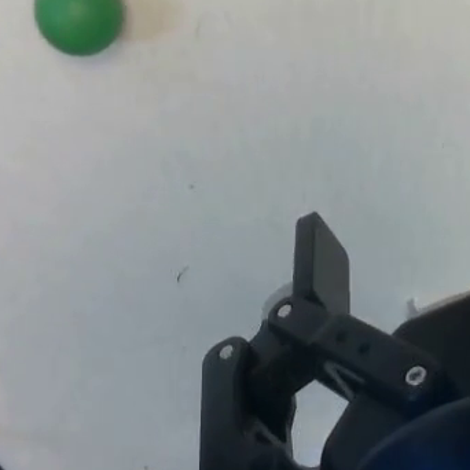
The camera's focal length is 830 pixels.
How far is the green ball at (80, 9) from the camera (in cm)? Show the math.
Actual size: about 4.4 cm
Edge pixels: (33, 9), (125, 9)
Size in pixels = 125 - 33 = 92 px
Depth = focal length * actual size / size in pixels = 830 * 4.4 / 92 = 39.7 cm
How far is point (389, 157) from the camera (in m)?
0.495
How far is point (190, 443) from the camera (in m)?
0.672
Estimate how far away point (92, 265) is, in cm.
56.0
